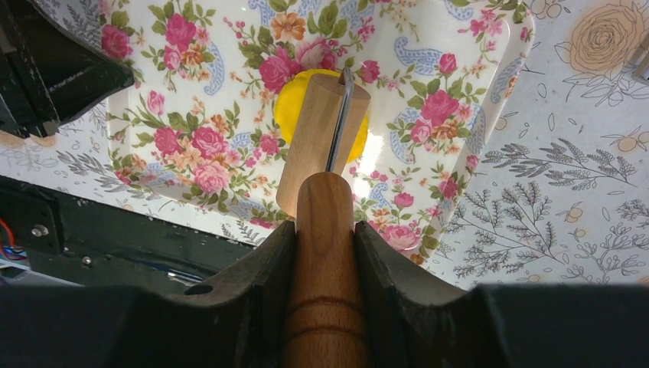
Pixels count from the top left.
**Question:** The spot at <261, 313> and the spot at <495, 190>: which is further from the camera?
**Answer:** The spot at <495, 190> lies farther out.

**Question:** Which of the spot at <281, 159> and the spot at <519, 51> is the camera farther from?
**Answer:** Farther: the spot at <281, 159>

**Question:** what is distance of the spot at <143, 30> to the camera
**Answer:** The camera is 0.25 m from the spot at <143, 30>.

